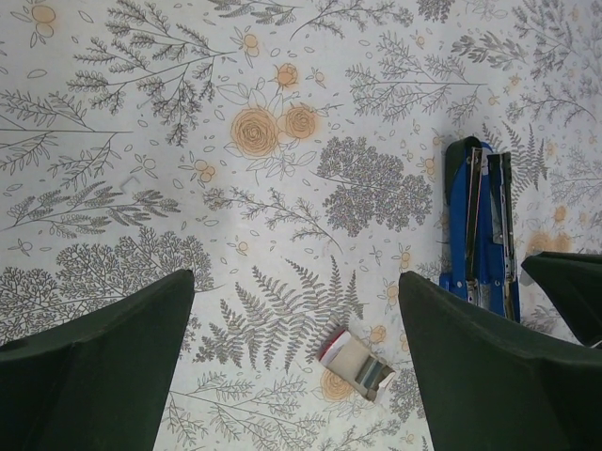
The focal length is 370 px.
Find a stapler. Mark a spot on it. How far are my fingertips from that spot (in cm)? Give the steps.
Where the fingertips would meet: pixel (293, 276), depth ≈ 14.9 cm
Stapler: pixel (482, 277), depth ≈ 39.5 cm
Ahead = object depth - fingertip depth = 39.5 - 14.9 = 24.6 cm
Right of the fingertips ≈ 19.8 cm
Down from the fingertips ≈ 3.3 cm
Straight-line distance = sqrt(ahead^2 + right^2 + down^2) = sqrt(24.6^2 + 19.8^2 + 3.3^2) = 31.8 cm
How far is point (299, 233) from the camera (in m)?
0.317
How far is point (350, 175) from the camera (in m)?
0.331
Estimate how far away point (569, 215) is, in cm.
45.2
